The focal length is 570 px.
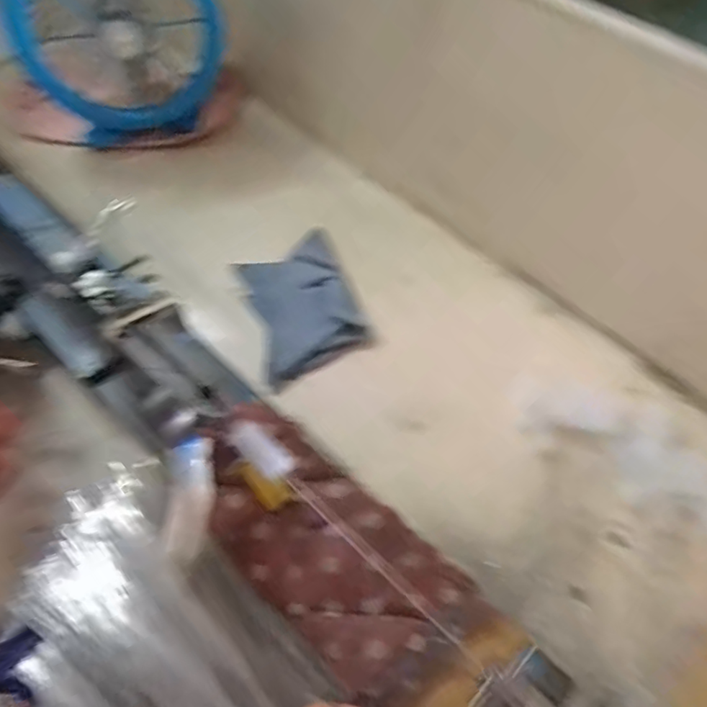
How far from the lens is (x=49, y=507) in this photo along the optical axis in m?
0.502

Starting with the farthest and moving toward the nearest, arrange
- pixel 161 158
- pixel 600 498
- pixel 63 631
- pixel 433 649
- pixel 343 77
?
pixel 343 77
pixel 161 158
pixel 600 498
pixel 63 631
pixel 433 649

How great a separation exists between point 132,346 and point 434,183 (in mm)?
601

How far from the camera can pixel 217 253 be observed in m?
0.734

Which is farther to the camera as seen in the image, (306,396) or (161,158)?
(161,158)

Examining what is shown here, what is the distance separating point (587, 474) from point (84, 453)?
0.460 meters

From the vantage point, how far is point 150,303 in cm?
40.6

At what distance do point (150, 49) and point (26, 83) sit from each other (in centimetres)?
27.0

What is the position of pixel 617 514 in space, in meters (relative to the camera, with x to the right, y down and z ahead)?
(0.234, 0.142, 0.501)

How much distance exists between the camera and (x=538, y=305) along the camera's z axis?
0.621 meters

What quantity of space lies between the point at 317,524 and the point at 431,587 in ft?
0.312

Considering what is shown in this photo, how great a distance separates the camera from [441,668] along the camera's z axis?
1.272 feet

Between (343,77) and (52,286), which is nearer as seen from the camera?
(52,286)

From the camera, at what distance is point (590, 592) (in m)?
0.470

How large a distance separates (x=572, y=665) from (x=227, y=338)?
0.424 metres

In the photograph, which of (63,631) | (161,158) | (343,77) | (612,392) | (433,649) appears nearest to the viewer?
(433,649)

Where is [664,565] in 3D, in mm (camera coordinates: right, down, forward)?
(262, 179, 476)

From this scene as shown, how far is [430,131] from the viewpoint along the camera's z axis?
840 millimetres

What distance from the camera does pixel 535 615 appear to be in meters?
0.462

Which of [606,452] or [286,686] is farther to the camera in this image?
[606,452]

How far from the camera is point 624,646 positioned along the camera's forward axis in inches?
17.50

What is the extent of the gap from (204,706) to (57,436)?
28.4 cm

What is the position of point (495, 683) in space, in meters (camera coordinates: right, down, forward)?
(0.079, 0.182, 0.313)
